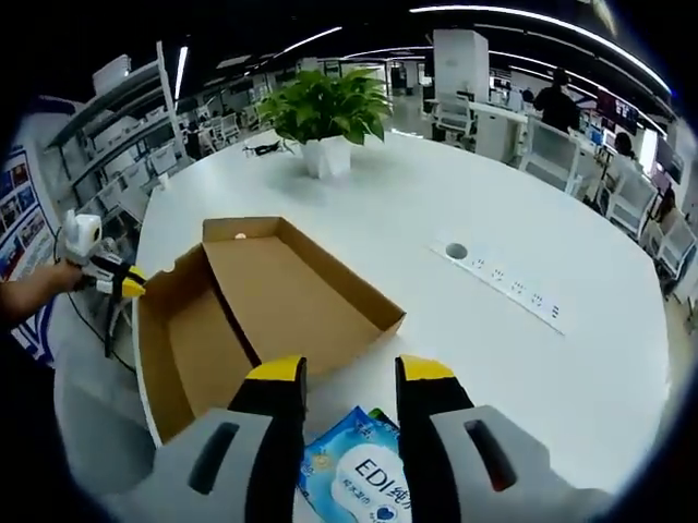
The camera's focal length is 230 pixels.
Query: What's the range from the camera to point [369, 205] (inches)? Answer in JSON.
Result: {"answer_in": 20.2}
Query: Of point [247, 259] and point [354, 60], which has the smaller depth? Answer in JSON.
Result: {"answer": "point [247, 259]"}
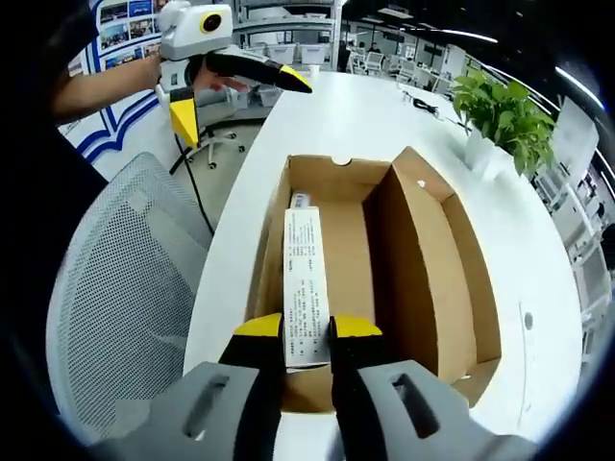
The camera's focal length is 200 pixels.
Query: What's the range from the camera to the box at [423, 279] (inches)? Answer in JSON.
Result: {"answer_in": 6.7}
Query: Of point [302, 129] and point [399, 347], which has the smaller depth? Answer in JSON.
Result: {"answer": "point [399, 347]"}
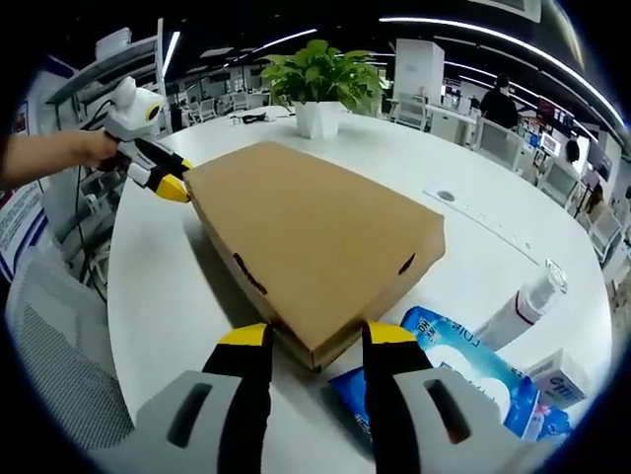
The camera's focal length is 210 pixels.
Query: What's the range from the camera to the plant at [325, 84] (inches)? Answer in JSON.
Result: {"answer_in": 19.1}
Query: Of the box at [315, 232] and point [345, 189], which has the smaller depth? Answer in JSON.
Result: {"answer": "box at [315, 232]"}
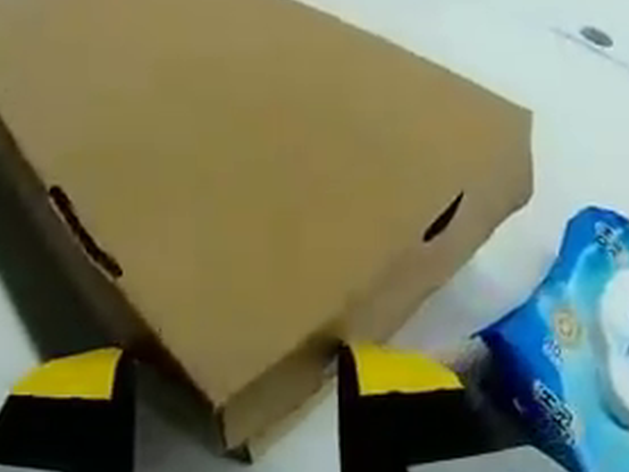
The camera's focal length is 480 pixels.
Query: What's the range from the camera to the shoe box at [232, 139] (inches)? Answer in JSON.
Result: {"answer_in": 5.5}
Query: Of point [507, 37] and point [19, 282], which has the smaller depth? Answer in JSON.
Result: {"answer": "point [19, 282]"}
